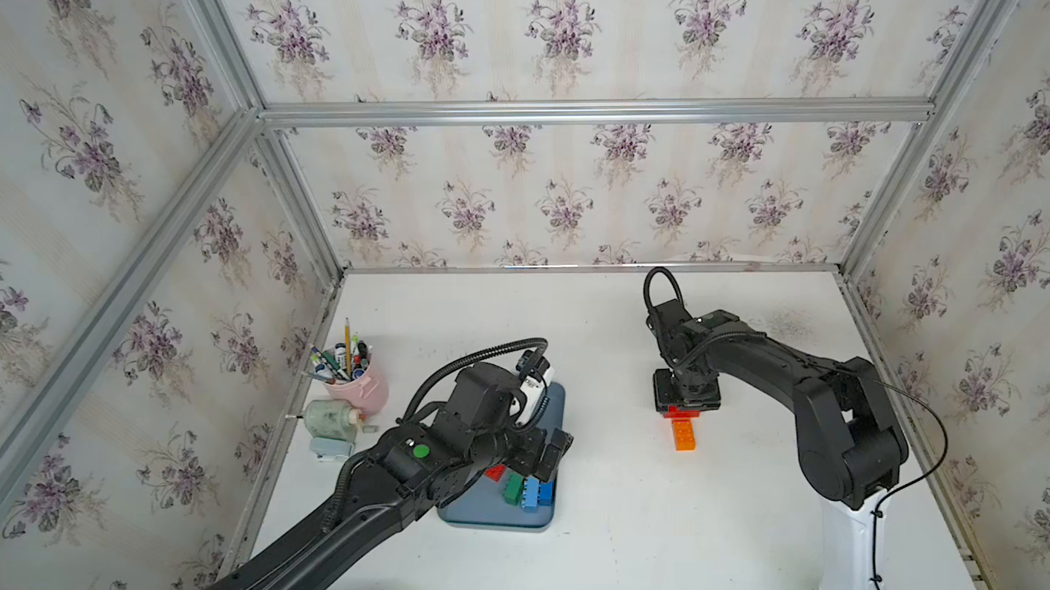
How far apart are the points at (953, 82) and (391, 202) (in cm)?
106.2
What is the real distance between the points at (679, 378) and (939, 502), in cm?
51.0
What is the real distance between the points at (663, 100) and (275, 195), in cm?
76.8
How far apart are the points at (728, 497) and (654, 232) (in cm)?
59.7
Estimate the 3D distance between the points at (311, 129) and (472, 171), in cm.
30.2
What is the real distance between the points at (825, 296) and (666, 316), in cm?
57.6
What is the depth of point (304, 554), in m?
0.445
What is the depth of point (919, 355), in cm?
106.5
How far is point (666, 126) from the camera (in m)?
1.037
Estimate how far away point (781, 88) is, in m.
0.981
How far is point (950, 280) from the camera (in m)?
0.990
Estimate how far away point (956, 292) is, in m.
0.971
